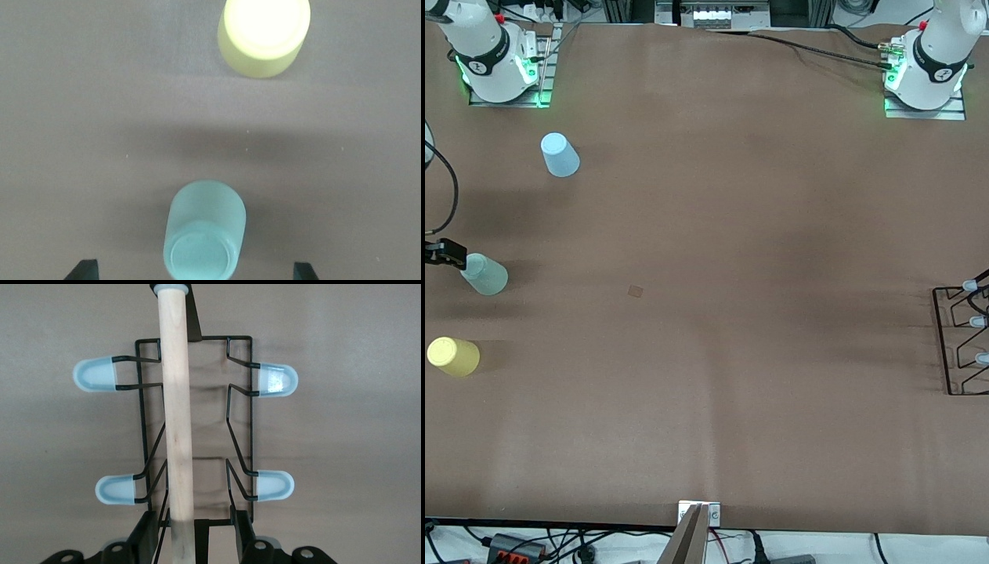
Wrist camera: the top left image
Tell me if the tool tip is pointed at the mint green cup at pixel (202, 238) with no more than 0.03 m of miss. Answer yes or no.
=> yes
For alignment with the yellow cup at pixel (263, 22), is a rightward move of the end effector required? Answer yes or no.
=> yes
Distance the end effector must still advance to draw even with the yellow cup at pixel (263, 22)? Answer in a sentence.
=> Depth-wise, along the approach, the yellow cup at pixel (263, 22) lies in front of the fingers by 0.065 m.
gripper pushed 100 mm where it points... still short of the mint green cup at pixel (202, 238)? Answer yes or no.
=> no
